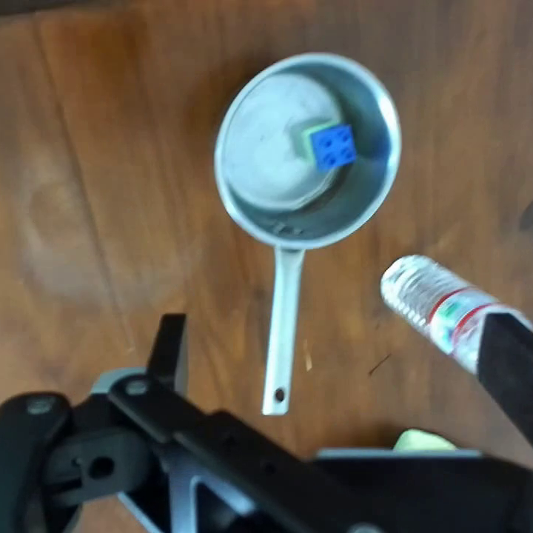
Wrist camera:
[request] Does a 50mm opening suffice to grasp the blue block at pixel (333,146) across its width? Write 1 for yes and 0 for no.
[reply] 1
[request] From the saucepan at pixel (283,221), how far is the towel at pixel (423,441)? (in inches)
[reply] 14.3in
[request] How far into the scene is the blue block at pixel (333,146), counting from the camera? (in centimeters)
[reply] 48.6cm
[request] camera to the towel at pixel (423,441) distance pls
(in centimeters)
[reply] 67.4cm
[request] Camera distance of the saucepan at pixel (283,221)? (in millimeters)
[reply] 503mm
